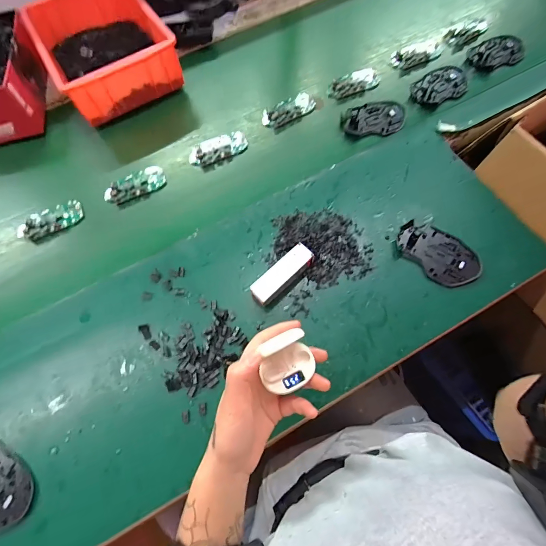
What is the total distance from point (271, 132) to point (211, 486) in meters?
0.53

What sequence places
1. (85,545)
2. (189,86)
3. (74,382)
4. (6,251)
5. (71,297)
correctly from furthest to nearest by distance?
(189,86) → (6,251) → (71,297) → (74,382) → (85,545)

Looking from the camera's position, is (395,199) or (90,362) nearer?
(90,362)

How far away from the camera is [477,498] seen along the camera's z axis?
219 mm

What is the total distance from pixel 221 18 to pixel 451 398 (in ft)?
3.15

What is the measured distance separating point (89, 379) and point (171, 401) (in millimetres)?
112

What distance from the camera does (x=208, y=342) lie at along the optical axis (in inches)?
16.85

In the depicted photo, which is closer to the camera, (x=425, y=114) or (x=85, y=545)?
(x=85, y=545)

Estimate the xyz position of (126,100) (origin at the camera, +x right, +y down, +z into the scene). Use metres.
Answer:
(-0.259, -0.306, 0.581)

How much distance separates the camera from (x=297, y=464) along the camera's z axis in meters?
0.43

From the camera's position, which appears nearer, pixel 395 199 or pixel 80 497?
pixel 80 497

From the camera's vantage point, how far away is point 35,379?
0.42 metres

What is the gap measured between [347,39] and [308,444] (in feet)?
3.19

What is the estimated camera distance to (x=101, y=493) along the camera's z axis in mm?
375

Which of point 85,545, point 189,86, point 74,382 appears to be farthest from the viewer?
point 189,86

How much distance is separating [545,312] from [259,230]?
18.40 inches

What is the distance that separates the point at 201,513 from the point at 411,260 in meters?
0.39

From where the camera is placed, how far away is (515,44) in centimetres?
61.0

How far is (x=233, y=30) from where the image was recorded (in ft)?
2.27

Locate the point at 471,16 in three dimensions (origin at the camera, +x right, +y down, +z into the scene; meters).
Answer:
(0.389, -0.503, 0.643)

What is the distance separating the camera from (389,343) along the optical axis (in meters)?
0.43

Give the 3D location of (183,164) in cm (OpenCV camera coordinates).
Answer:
(-15.2, -18.5, 55.7)

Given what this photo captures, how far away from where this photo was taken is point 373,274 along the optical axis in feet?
1.51
